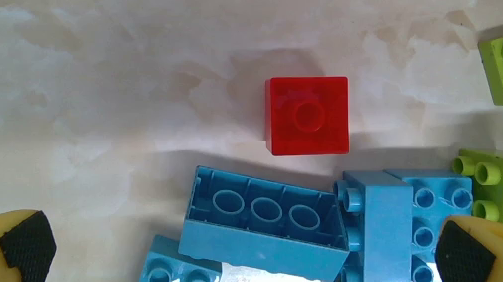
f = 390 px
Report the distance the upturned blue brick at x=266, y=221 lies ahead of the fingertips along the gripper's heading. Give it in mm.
46 millimetres
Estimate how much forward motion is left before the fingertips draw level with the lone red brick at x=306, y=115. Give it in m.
0.071 metres
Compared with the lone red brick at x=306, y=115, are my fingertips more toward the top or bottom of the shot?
bottom
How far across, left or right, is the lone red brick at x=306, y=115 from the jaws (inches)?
1.0 inches right
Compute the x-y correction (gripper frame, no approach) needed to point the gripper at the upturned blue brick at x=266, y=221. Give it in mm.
9 millimetres right / 41 millimetres down
